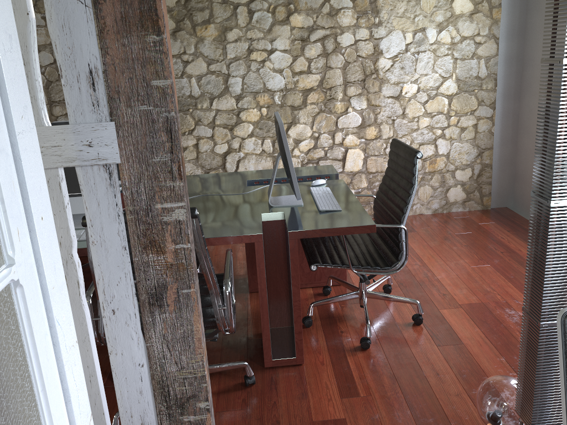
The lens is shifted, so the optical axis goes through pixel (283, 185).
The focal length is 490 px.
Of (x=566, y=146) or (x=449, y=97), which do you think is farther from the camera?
(x=449, y=97)

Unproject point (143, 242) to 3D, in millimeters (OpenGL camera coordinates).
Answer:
(-421, -171, -1469)

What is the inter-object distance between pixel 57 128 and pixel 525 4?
13.6 ft

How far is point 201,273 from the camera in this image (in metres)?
1.93

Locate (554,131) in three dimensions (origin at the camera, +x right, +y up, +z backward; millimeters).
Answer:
(764, 151, -1382)

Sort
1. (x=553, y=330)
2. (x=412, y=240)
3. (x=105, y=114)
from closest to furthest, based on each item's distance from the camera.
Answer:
(x=105, y=114) → (x=553, y=330) → (x=412, y=240)

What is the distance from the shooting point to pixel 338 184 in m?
3.06

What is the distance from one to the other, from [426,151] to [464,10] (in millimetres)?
1240

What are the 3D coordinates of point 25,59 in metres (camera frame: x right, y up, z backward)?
(-0.69, 0.34, -1.32)

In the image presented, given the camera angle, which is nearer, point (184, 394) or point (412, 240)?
point (184, 394)

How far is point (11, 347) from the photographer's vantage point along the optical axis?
3.18ft

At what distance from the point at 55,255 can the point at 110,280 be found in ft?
1.26

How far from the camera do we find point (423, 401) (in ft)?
7.24

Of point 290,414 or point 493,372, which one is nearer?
point 290,414

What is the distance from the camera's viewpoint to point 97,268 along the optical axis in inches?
58.6

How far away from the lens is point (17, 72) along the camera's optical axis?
3.36 feet

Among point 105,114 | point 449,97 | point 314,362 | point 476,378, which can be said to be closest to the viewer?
point 105,114

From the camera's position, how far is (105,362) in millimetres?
2642

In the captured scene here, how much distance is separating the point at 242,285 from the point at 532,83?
9.76 feet

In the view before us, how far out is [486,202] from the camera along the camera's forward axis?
4.61 meters

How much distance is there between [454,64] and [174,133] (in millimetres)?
3499

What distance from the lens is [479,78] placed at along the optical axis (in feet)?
14.1

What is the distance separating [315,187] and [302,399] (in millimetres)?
1205
